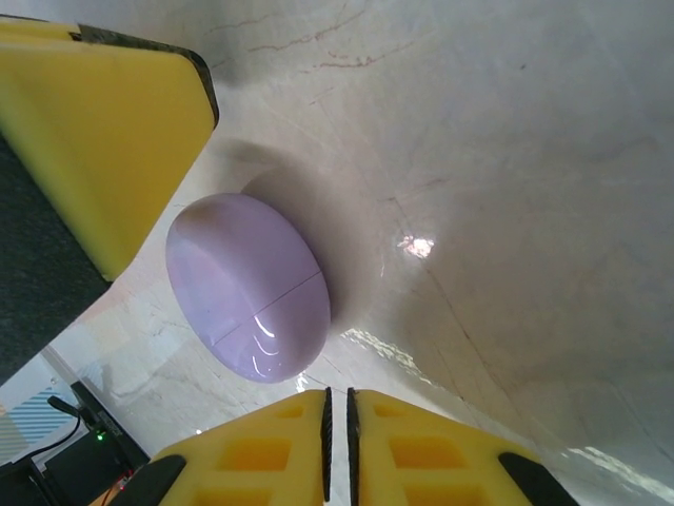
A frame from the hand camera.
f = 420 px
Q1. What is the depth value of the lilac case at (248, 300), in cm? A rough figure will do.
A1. 9 cm.

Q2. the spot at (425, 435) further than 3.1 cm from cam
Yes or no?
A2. Yes.

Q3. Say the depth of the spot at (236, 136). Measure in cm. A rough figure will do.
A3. 10 cm.

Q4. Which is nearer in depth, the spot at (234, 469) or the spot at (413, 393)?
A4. The spot at (234, 469).

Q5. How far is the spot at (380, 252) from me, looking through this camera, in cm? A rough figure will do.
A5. 8 cm.

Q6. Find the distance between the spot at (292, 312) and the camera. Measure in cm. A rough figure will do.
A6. 9 cm.

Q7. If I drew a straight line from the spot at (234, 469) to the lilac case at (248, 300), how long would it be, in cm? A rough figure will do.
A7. 3 cm.

